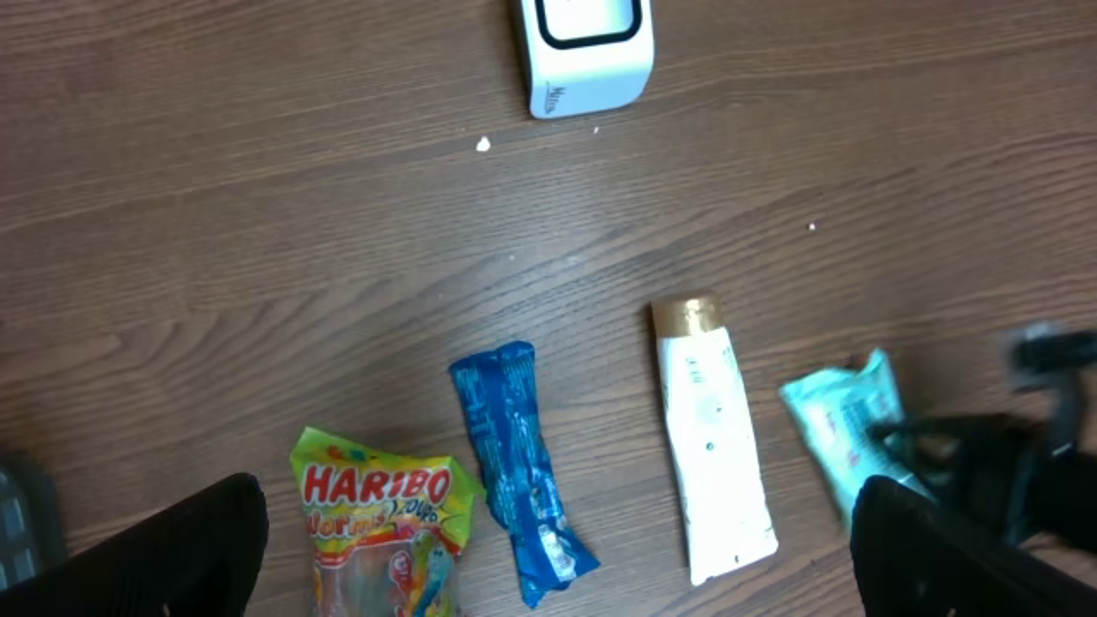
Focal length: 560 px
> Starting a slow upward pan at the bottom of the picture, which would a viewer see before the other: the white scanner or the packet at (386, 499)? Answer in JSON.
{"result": "the packet"}
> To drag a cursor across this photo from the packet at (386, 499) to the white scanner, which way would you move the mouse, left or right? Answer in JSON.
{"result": "right"}
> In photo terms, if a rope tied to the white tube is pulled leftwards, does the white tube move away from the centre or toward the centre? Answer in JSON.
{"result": "toward the centre"}
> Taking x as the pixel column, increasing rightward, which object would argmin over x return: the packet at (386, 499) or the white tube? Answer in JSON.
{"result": "the packet"}
